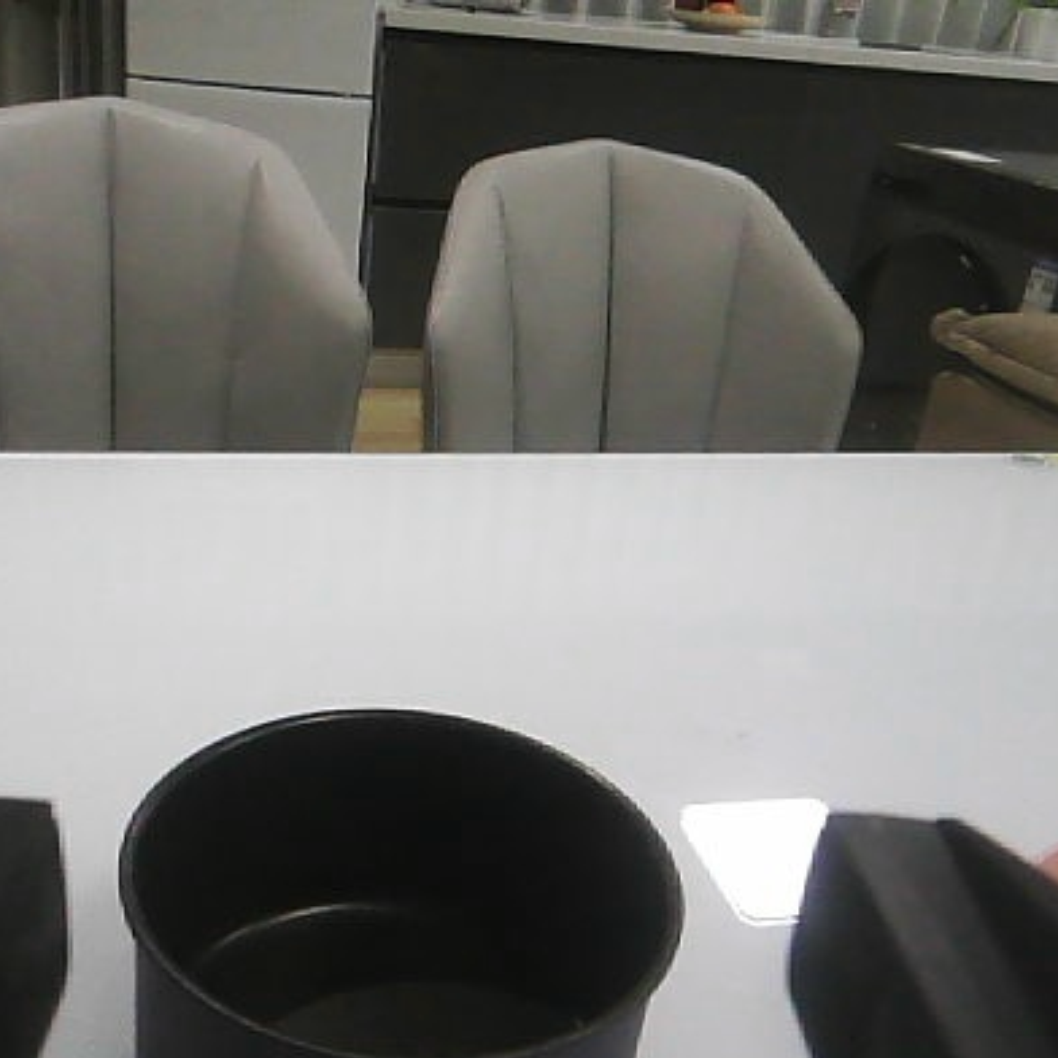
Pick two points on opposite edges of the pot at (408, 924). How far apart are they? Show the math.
Real size ≈ 14.4 cm
Edge pixels: (135, 999), (642, 1003)
Apparent size = √((642 - 135)² + (1003 - 999)²) = 507 px
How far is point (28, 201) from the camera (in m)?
1.265
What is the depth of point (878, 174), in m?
2.296
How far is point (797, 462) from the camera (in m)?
1.019
